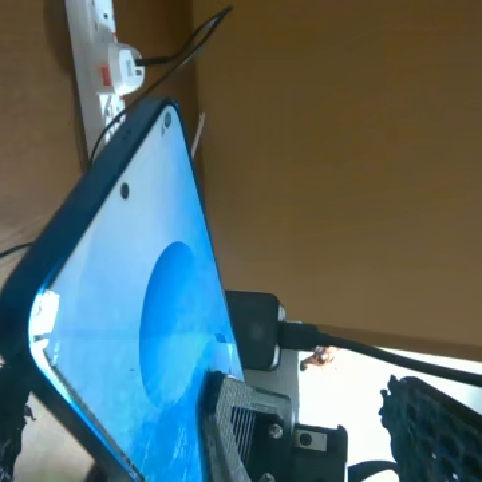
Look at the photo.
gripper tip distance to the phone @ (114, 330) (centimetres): 2.6
